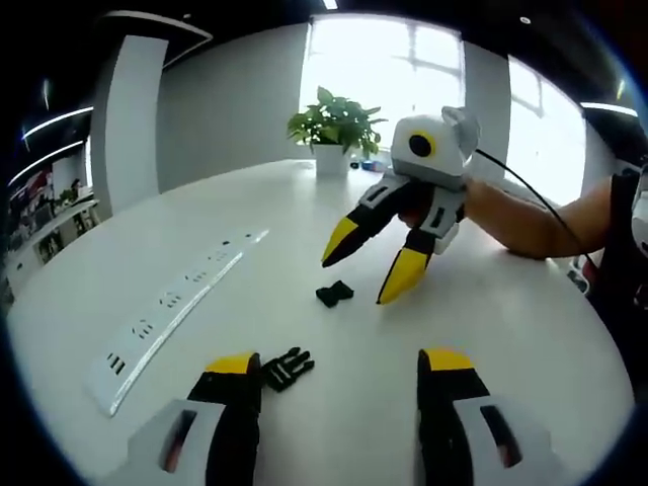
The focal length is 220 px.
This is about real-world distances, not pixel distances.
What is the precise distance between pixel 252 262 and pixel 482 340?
9.54 inches

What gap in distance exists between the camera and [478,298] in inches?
7.43

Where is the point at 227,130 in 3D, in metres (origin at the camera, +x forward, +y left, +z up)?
(1.994, 1.250, 1.458)

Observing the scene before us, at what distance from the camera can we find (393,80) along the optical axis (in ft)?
5.37

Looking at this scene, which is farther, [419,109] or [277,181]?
[419,109]

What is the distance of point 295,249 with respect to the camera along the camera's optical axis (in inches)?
10.18

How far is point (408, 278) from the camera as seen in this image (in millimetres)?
152

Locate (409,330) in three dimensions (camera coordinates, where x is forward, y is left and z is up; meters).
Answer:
(0.154, -0.060, -0.061)

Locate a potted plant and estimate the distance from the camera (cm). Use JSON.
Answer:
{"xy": [334, 132], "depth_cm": 63.7}

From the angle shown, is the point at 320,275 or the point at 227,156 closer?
the point at 320,275

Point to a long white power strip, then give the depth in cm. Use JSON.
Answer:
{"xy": [171, 304], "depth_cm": 15.4}

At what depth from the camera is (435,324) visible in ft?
0.52

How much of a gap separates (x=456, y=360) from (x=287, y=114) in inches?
96.62

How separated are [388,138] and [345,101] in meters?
1.47

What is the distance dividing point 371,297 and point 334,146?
675 mm

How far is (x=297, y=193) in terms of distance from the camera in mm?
513

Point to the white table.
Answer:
(527,334)

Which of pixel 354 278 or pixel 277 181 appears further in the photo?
pixel 277 181

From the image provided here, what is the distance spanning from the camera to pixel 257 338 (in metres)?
0.14

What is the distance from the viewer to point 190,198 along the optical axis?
478mm
